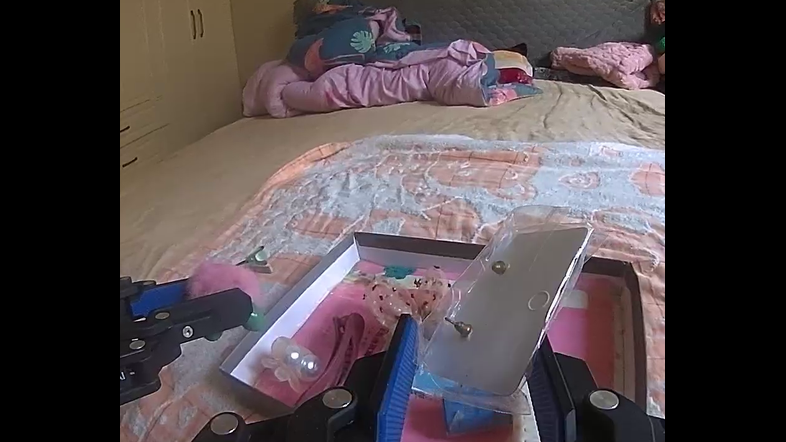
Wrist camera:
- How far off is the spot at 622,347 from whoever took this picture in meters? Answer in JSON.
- {"value_m": 0.253}
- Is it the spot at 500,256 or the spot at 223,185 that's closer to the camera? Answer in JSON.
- {"value": "spot at 500,256"}
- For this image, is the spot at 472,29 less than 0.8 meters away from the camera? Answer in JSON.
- {"value": false}
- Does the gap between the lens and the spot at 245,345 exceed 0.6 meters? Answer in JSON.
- {"value": false}
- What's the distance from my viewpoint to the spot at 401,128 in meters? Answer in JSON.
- {"value_m": 1.021}
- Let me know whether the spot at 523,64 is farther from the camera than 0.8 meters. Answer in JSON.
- {"value": true}
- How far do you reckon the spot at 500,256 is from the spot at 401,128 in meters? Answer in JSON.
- {"value_m": 0.922}
